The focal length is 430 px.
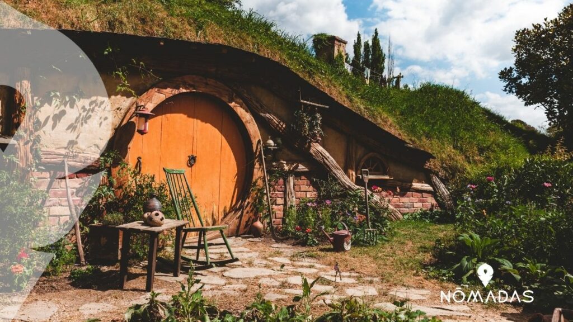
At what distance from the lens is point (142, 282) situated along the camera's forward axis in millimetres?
3824

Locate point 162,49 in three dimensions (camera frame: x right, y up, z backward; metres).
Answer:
(-1.61, 1.45, -5.59)

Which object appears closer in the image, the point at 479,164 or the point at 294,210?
the point at 294,210

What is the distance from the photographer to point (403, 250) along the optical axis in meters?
5.56

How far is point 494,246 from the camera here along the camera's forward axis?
14.4 ft

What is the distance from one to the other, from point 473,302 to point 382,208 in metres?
3.39

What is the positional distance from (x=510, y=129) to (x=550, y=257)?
10267 mm

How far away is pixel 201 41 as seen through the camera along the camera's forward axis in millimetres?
6148

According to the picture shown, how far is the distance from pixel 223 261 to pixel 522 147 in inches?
392

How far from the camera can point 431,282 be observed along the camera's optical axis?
4.13 m

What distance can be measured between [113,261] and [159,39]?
2722 millimetres

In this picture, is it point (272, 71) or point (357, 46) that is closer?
point (272, 71)

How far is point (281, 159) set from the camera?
6.94 m

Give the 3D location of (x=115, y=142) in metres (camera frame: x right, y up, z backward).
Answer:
(-2.04, 0.22, -5.11)

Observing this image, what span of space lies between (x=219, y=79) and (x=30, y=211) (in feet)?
10.3

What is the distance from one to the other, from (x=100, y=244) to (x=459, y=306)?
11.4 feet

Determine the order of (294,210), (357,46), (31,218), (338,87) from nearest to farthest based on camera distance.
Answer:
(31,218), (294,210), (338,87), (357,46)

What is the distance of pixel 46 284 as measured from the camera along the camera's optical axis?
3.62m

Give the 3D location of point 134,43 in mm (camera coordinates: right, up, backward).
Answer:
(-1889, 1453, -5316)

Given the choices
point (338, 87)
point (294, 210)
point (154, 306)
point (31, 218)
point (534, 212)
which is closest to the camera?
point (154, 306)

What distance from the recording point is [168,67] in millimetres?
5703

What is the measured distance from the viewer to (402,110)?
9.70 metres

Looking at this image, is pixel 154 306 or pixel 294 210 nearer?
pixel 154 306
